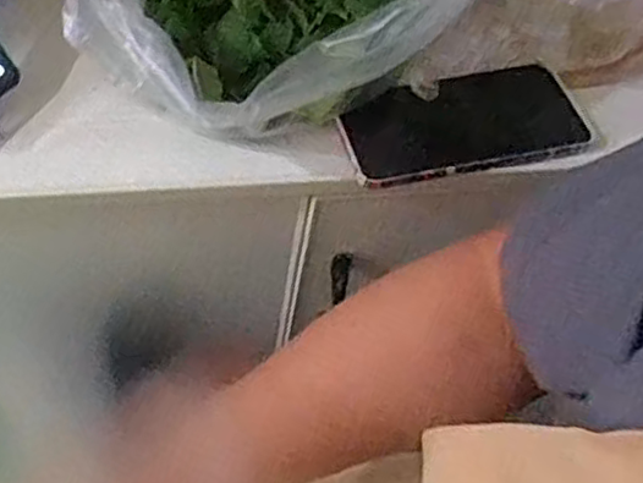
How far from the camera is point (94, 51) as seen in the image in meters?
0.443

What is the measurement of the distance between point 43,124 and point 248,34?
0.511 ft

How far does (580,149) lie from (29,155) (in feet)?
1.201

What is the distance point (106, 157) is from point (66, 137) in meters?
0.033

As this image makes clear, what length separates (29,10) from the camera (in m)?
0.587

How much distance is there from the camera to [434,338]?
17.67 inches

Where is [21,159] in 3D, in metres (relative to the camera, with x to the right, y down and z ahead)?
(-0.202, -0.055, 0.500)

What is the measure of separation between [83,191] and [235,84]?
0.402ft

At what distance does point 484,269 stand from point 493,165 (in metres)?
0.099

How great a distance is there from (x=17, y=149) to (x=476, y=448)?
1.122ft

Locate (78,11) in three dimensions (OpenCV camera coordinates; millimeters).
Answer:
(-144, -137, 437)

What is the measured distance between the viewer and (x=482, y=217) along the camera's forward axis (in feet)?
1.953

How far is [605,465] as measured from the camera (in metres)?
0.287

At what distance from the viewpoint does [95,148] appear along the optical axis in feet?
1.684

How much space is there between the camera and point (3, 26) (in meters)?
0.570

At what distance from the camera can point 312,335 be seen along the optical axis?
0.471 meters

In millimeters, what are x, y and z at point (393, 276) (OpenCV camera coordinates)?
(39, 18, 479)

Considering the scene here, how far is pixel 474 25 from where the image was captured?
529 mm
